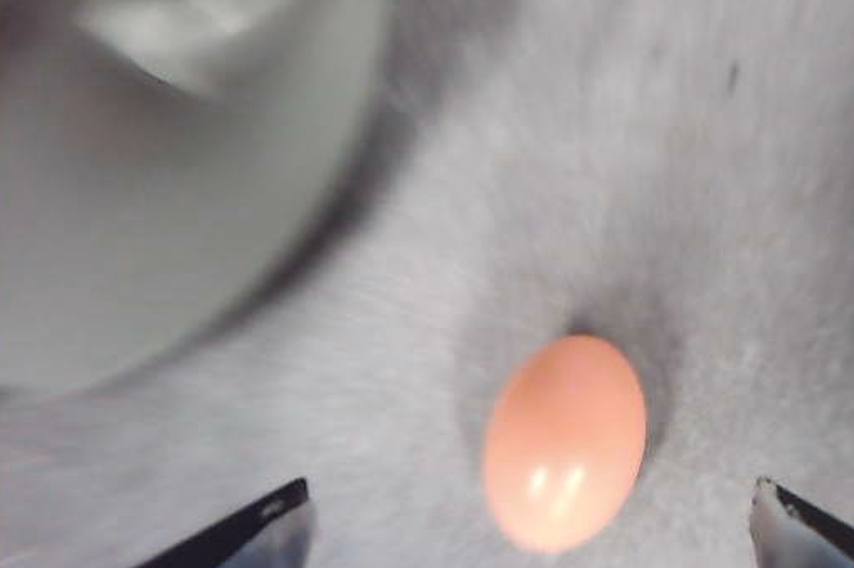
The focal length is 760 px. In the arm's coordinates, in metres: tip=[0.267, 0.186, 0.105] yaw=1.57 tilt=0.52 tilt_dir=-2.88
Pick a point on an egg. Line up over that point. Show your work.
Egg: at (564, 442)
Going straight down, the gripper lands at: (564, 485)
Gap right in the picture ~ 0.000 m
Gap up in the picture ~ 0.011 m
Picture right, in the arm's axes = (cos(yaw), sin(yaw)) = (cos(1.57), sin(1.57)) = (0.001, 1.000)
Picture up, in the arm's axes = (-sin(yaw), cos(yaw)) = (-1.000, 0.001)
Move = gap right * picture right + gap up * picture up = 0.000 * (0.001, 1.000) + 0.011 * (-1.000, 0.001) = (-0.011, 0.000) m
New position = tip + move = (0.267, 0.186) + (-0.011, 0.000) = (0.256, 0.186) m
Distance to move = sqrt((-0.011)**2 + 0.000**2) = 0.011 m
Lined up already (within 0.02 m)? 0.011 < 0.02, so yes
